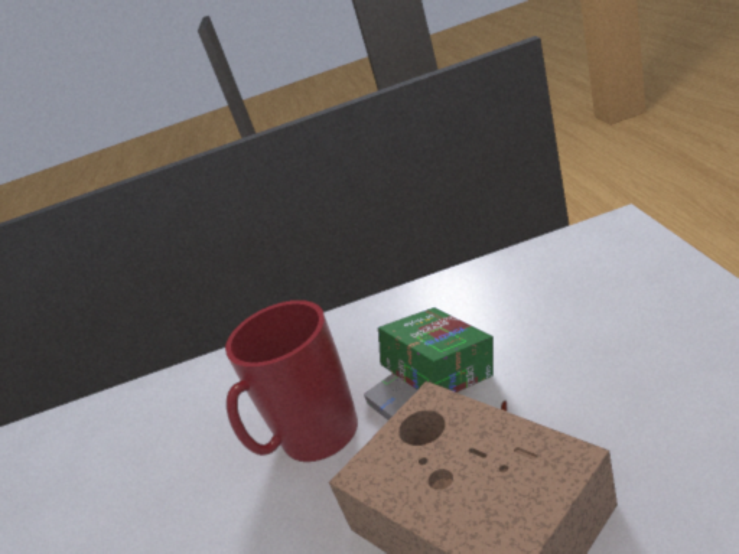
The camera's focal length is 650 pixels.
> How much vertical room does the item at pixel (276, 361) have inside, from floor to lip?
about 0.117 m
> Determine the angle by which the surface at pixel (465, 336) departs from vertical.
about 75 degrees
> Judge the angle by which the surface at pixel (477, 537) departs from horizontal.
about 0 degrees
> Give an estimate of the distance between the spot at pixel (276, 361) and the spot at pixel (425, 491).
about 0.156 m
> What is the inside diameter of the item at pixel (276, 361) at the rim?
about 0.080 m
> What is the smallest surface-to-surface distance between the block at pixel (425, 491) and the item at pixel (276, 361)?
about 0.063 m
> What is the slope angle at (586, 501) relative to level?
about 90 degrees
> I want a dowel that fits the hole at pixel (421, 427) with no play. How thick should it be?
about 0.037 m
